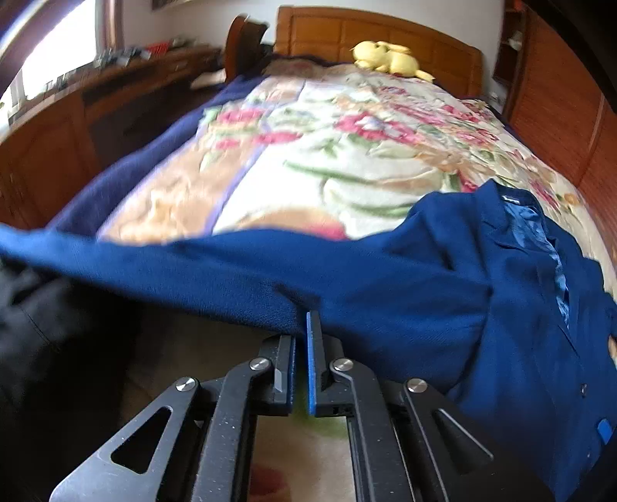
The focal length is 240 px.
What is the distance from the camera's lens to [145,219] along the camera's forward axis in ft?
0.739

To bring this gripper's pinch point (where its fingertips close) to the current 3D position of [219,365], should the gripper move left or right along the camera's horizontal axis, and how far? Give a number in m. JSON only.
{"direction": "left", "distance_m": 0.054}

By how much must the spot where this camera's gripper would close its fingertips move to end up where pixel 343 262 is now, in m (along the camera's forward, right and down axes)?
(0.022, 0.027, -0.033)

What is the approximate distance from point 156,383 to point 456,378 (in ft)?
0.641

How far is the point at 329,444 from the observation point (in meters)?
0.110

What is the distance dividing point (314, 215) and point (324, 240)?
0.074m

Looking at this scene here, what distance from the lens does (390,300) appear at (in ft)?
0.453

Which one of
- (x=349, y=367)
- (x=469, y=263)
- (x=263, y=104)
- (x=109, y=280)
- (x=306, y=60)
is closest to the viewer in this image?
(x=349, y=367)

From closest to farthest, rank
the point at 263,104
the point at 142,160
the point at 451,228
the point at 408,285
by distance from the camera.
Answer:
the point at 408,285 → the point at 451,228 → the point at 142,160 → the point at 263,104

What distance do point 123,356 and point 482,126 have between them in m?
1.184

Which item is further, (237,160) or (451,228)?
(237,160)

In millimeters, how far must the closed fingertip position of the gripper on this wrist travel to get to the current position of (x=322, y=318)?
12

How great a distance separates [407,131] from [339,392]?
0.541 meters

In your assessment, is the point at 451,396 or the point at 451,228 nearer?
the point at 451,396

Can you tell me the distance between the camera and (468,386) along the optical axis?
0.108 metres

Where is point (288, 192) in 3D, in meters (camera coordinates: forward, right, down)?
(0.257, -0.015, -0.074)

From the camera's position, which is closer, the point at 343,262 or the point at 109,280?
the point at 109,280

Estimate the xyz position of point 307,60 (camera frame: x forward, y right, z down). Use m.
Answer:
(0.977, 0.031, -1.101)

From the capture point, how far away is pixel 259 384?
0.072m

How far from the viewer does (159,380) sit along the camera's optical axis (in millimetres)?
126

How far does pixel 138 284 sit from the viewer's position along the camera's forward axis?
0.105m

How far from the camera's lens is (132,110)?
0.707 metres

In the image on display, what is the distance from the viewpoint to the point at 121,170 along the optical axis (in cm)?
28.2

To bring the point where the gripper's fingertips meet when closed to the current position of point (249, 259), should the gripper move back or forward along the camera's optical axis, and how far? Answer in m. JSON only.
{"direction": "forward", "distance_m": 0.026}

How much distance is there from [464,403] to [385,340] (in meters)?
0.073

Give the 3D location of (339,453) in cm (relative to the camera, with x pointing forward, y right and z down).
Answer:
(10.6, 2.2, 11.5)

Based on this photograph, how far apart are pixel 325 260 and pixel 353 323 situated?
0.151ft
